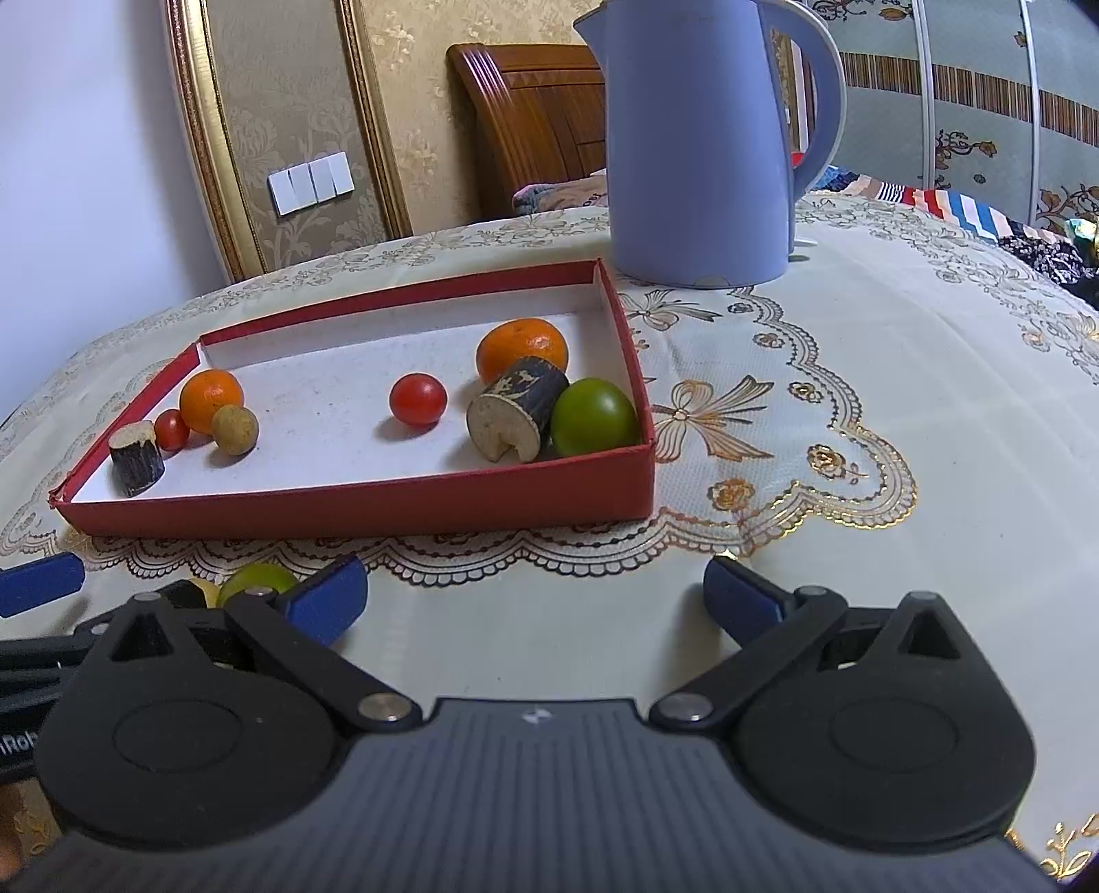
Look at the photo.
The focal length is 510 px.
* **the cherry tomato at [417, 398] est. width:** 3 cm
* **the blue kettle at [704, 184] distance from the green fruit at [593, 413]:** 23 cm
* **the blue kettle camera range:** 31 cm
